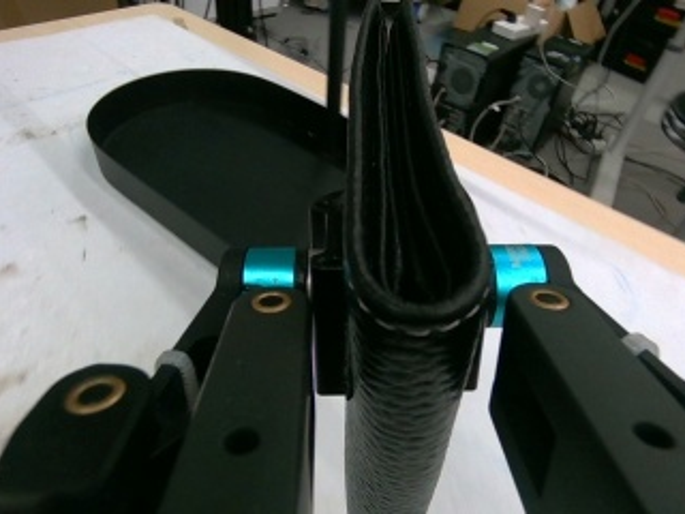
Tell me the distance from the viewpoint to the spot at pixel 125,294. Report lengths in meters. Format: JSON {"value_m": 0.255}
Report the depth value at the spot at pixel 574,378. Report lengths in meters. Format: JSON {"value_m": 0.059}
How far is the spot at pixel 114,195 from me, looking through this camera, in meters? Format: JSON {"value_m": 0.314}
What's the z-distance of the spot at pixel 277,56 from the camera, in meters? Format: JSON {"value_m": 0.513}
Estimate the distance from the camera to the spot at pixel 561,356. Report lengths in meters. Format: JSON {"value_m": 0.063}
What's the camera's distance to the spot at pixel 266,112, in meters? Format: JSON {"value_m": 0.397}
